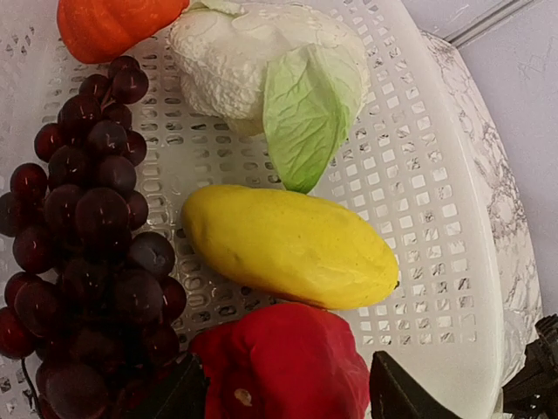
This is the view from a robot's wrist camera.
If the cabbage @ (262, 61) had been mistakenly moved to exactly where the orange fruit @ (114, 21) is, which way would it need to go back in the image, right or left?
right
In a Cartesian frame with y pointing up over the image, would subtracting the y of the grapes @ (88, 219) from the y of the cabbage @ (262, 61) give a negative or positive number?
positive
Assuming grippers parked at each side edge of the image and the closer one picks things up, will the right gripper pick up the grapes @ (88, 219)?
no
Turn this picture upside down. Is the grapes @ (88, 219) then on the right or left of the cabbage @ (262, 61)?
right
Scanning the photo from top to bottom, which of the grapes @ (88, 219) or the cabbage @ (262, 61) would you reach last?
the grapes
